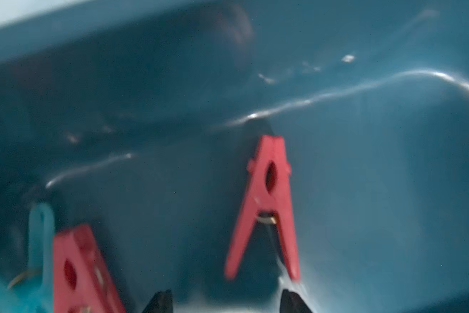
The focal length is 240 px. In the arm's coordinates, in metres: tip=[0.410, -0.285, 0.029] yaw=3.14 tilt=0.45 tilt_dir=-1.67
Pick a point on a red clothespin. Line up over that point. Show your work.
Red clothespin: at (85, 292)
Spot straight below the gripper: (226, 277)
Gap right in the image: about -0.057 m
Gap up in the image: about 0.000 m
Image right, in the arm's axes = (cos(yaw), sin(yaw)) = (cos(3.14), sin(3.14)) = (-1.000, 0.002)
Image up, in the arm's axes = (-sin(yaw), cos(yaw)) = (-0.002, -1.000)
Move = gap right * image right + gap up * image up = -0.057 * (-1.000, 0.002) + 0.000 * (-0.002, -1.000) = (0.057, 0.000) m
Goal = tip + move = (0.410, -0.285) + (0.057, 0.000) = (0.467, -0.285) m
Distance to move = sqrt(0.057^2 + 0.000^2) = 0.057 m
Lined up before moving (within 0.02 m)? 0.057 >= 0.02, so no
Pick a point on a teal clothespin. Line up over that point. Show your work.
Teal clothespin: at (18, 301)
Spot straight below the gripper: (226, 277)
Gap right in the image: about -0.084 m
Gap up in the image: about -0.004 m
Image right, in the arm's axes = (cos(yaw), sin(yaw)) = (cos(3.14), sin(3.14)) = (-1.000, 0.002)
Image up, in the arm's axes = (-sin(yaw), cos(yaw)) = (-0.002, -1.000)
Move = gap right * image right + gap up * image up = -0.084 * (-1.000, 0.002) + (-0.004) * (-0.002, -1.000) = (0.084, 0.004) m
Goal = tip + move = (0.410, -0.285) + (0.084, 0.004) = (0.494, -0.281) m
Distance to move = sqrt(0.084^2 + 0.004^2) = 0.084 m
Lined up before moving (within 0.02 m)? 0.084 >= 0.02, so no
